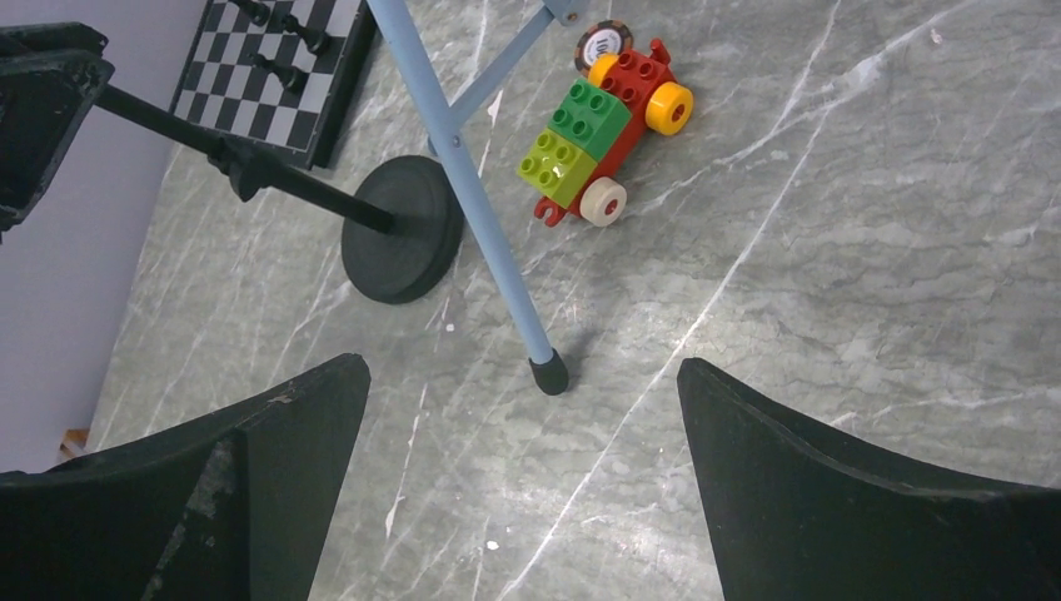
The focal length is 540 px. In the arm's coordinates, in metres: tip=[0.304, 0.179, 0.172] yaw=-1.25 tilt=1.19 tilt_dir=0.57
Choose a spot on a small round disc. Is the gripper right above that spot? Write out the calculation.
Small round disc: at (395, 263)
Spot straight below the gripper: (696, 397)
Gap right in the image ≈ -0.205 m
Gap up in the image ≈ 0.102 m
Image right, in the arm's axes = (cos(yaw), sin(yaw)) = (cos(-1.25), sin(-1.25)) = (0.315, -0.949)
Image up, in the arm's axes = (-sin(yaw), cos(yaw)) = (0.949, 0.315)
Move = gap right × image right + gap up × image up = -0.205 × (0.315, -0.949) + 0.102 × (0.949, 0.315) = (0.032, 0.227) m
Target = tip + move = (0.304, 0.179) + (0.032, 0.227) = (0.336, 0.406) m
Length of the move = √(0.032² + 0.227²) = 0.229 m
Lined up (within 0.02 m)? 0.229 ≥ 0.02, so no
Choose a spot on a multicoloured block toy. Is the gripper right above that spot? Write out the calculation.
Multicoloured block toy: at (628, 99)
Spot straight below the gripper: (696, 397)
Gap right in the image ≈ -0.014 m
Gap up in the image ≈ 0.160 m
Image right, in the arm's axes = (cos(yaw), sin(yaw)) = (cos(-1.25), sin(-1.25)) = (0.315, -0.949)
Image up, in the arm's axes = (-sin(yaw), cos(yaw)) = (0.949, 0.315)
Move = gap right × image right + gap up × image up = -0.014 × (0.315, -0.949) + 0.160 × (0.949, 0.315) = (0.147, 0.064) m
Target = tip + move = (0.304, 0.179) + (0.147, 0.064) = (0.451, 0.243) m
Length of the move = √(0.147² + 0.064²) = 0.160 m
Lined up (within 0.02 m)? 0.160 ≥ 0.02, so no
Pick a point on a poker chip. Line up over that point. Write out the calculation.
Poker chip: at (609, 38)
Spot straight below the gripper: (696, 397)
Gap right in the image ≈ -0.036 m
Gap up in the image ≈ 0.229 m
Image right, in the arm's axes = (cos(yaw), sin(yaw)) = (cos(-1.25), sin(-1.25)) = (0.315, -0.949)
Image up, in the arm's axes = (-sin(yaw), cos(yaw)) = (0.949, 0.315)
Move = gap right × image right + gap up × image up = -0.036 × (0.315, -0.949) + 0.229 × (0.949, 0.315) = (0.206, 0.106) m
Target = tip + move = (0.304, 0.179) + (0.206, 0.106) = (0.510, 0.285) m
Length of the move = √(0.206² + 0.106²) = 0.232 m
Lined up to begin with (within 0.02 m)? 0.232 ≥ 0.02, so no
